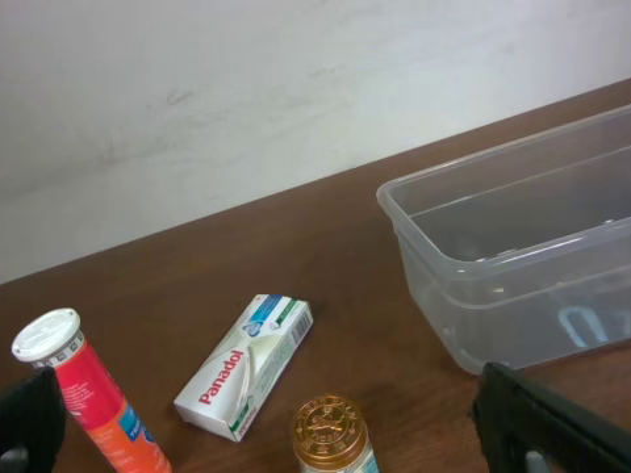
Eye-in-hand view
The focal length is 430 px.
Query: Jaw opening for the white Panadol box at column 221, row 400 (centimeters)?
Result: 5.2 cm.
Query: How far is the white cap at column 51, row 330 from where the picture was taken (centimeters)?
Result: 20.3 cm.
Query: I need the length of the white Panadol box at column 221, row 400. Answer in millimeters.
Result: 117 mm.
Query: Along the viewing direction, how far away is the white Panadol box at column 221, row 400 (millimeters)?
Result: 287 mm.
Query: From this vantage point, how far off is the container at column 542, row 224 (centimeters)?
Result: 35.5 cm.
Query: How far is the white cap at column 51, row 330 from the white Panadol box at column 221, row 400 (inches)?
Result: 5.0 in.
